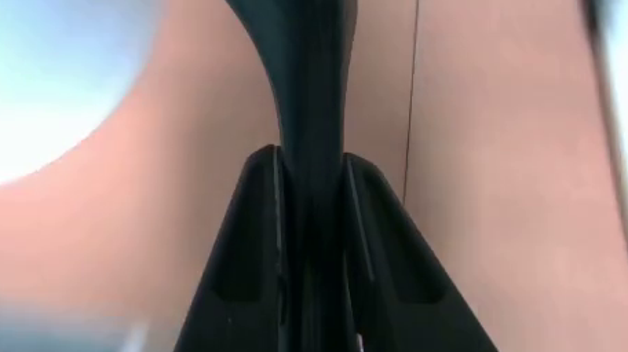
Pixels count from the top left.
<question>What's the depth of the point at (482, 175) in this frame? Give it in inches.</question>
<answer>Around 7.4 in.</answer>
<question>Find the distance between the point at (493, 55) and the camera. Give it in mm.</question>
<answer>Around 200 mm.</answer>
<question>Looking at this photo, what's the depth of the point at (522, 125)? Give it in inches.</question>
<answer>Around 7.5 in.</answer>
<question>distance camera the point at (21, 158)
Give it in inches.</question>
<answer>Around 7.8 in.</answer>
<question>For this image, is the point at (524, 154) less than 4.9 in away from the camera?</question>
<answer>No.</answer>
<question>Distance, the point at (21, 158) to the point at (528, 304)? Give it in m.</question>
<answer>Around 0.225 m.</answer>
